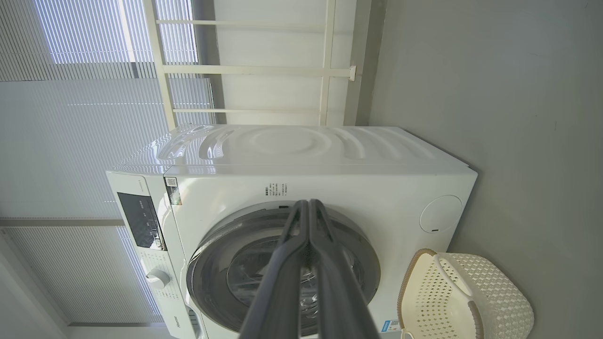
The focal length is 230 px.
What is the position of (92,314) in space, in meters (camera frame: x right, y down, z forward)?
(-1.680, 1.177, 1.803)

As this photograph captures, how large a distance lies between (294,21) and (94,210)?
156.6 cm

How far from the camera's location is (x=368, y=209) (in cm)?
50.0

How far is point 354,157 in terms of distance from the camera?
49.8 cm

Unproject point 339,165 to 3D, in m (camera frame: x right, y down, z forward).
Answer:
(0.080, -0.006, 0.470)

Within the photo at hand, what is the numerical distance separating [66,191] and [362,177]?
173.4 cm

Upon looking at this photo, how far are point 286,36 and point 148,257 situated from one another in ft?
3.16

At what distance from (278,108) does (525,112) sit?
91.2cm

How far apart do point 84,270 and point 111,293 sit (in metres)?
0.28

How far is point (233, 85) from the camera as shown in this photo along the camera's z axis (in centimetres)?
107.9

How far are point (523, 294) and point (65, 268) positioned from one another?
242.1 cm

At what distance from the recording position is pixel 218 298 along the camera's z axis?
0.56m

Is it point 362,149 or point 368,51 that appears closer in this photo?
point 362,149

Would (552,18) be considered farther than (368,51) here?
No

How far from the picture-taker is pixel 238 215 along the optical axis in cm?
45.8

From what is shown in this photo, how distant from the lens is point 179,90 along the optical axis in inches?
42.47

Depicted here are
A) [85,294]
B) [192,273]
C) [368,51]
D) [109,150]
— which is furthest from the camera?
[85,294]

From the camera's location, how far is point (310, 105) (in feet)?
3.75

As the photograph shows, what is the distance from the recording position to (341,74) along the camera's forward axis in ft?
3.53

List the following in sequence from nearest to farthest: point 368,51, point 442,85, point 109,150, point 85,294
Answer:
point 442,85, point 368,51, point 109,150, point 85,294

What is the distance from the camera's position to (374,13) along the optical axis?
36.11 inches

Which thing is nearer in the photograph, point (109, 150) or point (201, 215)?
point (201, 215)

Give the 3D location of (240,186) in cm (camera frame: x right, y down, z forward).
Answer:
(-11.5, 3.3, 45.1)
